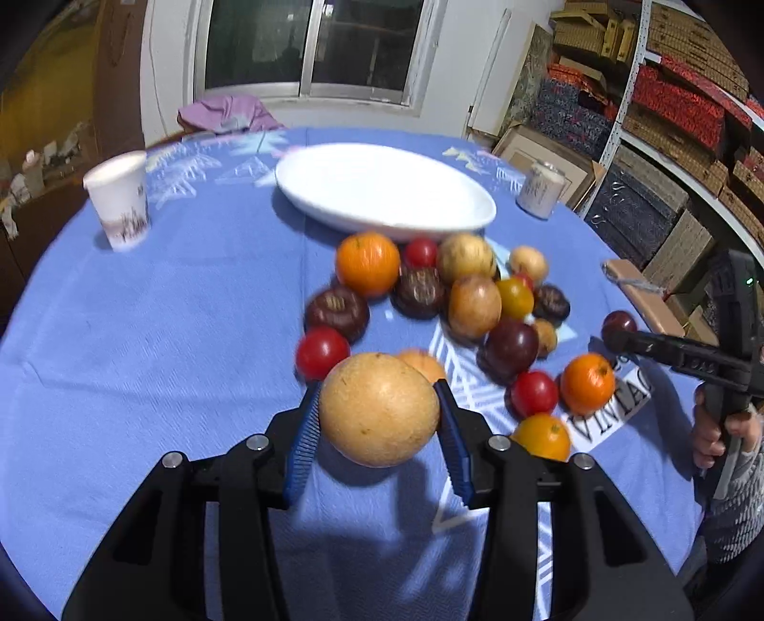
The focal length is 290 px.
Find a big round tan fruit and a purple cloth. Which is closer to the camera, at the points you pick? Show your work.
Big round tan fruit: pixel (379, 421), depth ≈ 9.0 cm
Purple cloth: pixel (229, 112), depth ≈ 78.4 cm
Comparison: 9.0 < 78.4
Closer: big round tan fruit
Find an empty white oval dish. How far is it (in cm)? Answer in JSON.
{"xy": [382, 190], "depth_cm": 34.4}
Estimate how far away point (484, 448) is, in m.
0.072
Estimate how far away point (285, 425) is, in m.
0.083
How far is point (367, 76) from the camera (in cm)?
113.2
